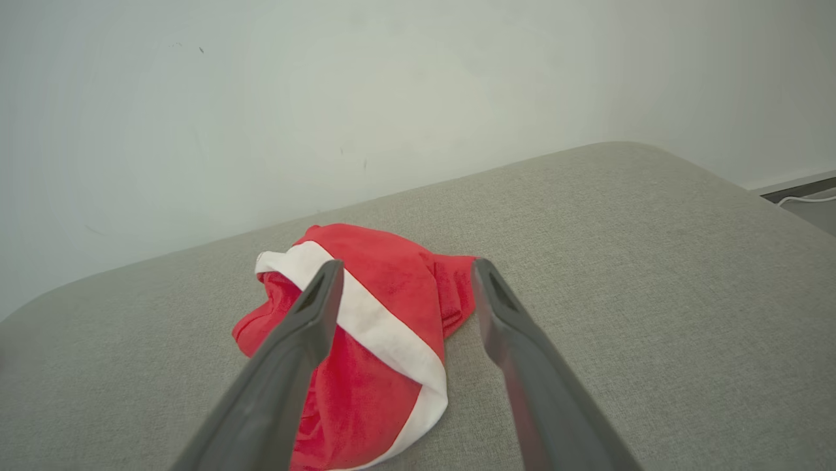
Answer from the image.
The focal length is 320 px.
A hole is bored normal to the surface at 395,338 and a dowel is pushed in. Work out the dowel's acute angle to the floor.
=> 65 deg
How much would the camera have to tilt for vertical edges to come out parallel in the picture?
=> 38 deg
